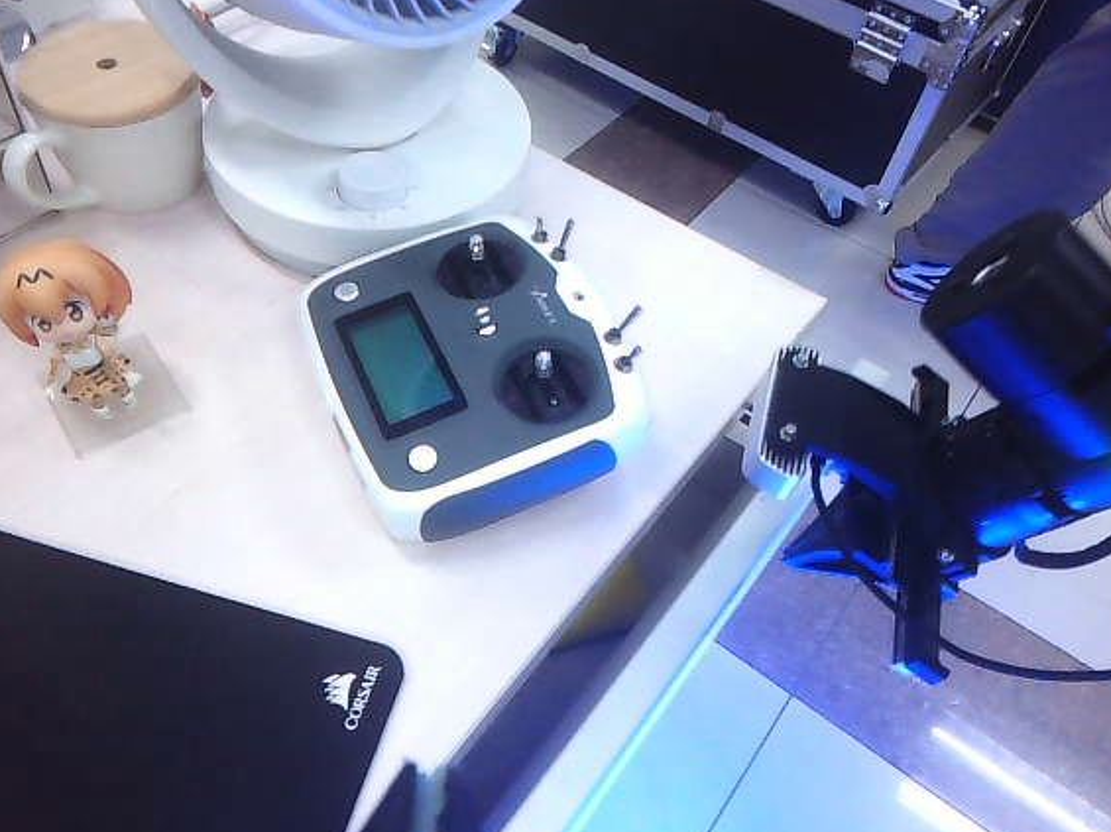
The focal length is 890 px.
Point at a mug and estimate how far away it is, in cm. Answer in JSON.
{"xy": [138, 166], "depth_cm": 54.2}
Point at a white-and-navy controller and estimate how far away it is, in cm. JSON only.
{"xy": [480, 396], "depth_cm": 43.5}
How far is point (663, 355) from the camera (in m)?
0.531
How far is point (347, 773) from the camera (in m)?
0.372
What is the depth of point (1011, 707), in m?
1.227
